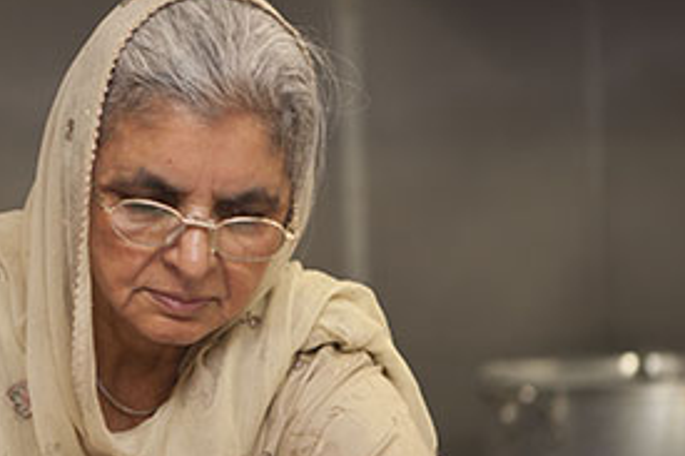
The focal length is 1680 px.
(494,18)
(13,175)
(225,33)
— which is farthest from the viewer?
(494,18)

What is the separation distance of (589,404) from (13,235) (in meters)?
1.46

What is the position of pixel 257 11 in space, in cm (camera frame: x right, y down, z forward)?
(-6, -15, 115)

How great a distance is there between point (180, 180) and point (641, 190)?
2.53 meters

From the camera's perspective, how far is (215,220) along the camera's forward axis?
3.66 feet

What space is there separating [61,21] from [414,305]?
913 millimetres

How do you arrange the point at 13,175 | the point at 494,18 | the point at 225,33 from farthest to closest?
the point at 494,18 → the point at 13,175 → the point at 225,33

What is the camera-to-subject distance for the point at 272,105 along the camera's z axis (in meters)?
1.13

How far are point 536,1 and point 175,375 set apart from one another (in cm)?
239

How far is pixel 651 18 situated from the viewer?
11.4 feet

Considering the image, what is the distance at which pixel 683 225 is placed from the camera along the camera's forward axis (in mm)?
3484

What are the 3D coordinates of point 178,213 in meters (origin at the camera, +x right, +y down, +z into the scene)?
(-0.11, -0.01, 1.11)

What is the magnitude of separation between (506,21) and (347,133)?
434 millimetres

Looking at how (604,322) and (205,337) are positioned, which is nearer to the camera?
(205,337)

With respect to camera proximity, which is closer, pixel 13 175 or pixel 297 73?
pixel 297 73

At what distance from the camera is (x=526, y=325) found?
137 inches

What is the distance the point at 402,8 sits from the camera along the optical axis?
332 centimetres

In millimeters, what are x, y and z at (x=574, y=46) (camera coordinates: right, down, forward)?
(472, -371, 3541)

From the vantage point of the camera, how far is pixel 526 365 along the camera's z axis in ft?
9.72

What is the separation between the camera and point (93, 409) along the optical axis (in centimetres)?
115

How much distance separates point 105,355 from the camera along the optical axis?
3.97 ft

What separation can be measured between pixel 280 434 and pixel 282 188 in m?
0.18

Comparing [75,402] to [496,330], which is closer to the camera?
[75,402]
